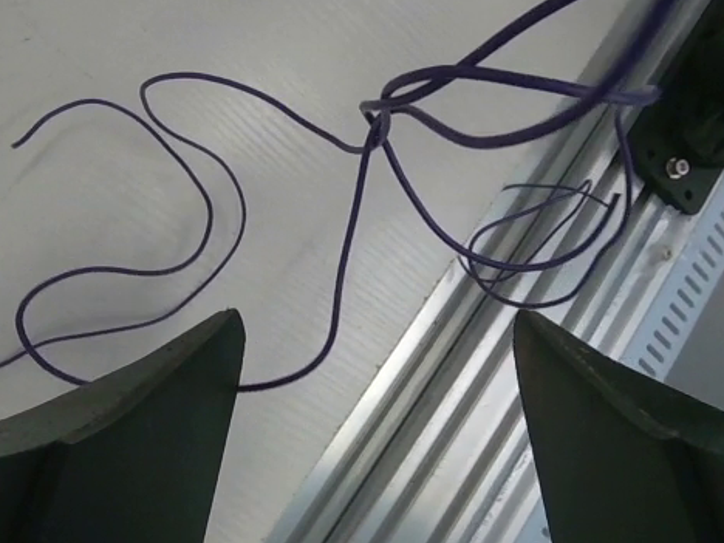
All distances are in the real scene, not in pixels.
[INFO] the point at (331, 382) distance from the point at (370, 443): 4 cm
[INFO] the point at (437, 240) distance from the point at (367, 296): 5 cm
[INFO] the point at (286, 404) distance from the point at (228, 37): 18 cm
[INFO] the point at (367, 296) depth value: 32 cm
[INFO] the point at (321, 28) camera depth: 31 cm
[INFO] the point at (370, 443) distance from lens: 32 cm
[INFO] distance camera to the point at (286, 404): 31 cm
